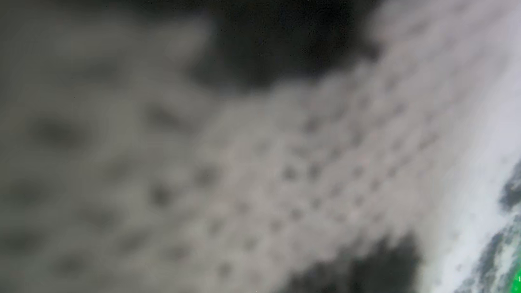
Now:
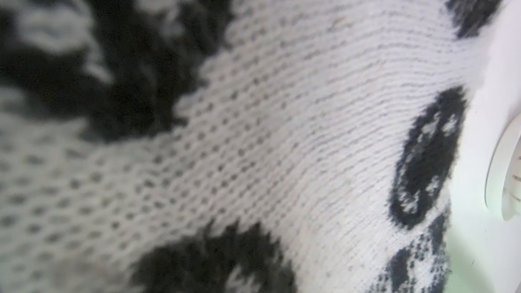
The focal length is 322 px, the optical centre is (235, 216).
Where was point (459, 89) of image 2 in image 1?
out of view
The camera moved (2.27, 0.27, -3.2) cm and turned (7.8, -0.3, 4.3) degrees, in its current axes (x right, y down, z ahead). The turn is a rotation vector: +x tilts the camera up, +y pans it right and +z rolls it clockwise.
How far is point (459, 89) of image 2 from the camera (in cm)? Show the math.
Same point in image 1: out of view, so can't triangulate
Estimated depth ≈ 13.2 cm
